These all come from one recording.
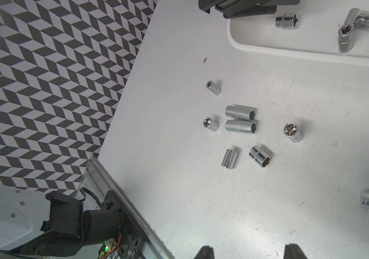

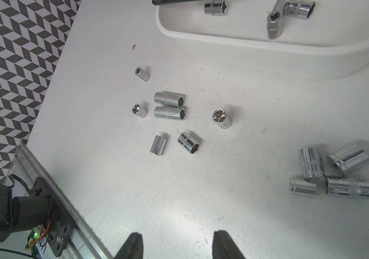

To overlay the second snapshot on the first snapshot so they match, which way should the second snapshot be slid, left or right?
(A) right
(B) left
A

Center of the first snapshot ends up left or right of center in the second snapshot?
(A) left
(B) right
A

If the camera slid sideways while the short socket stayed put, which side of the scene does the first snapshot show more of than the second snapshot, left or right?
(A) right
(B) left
B

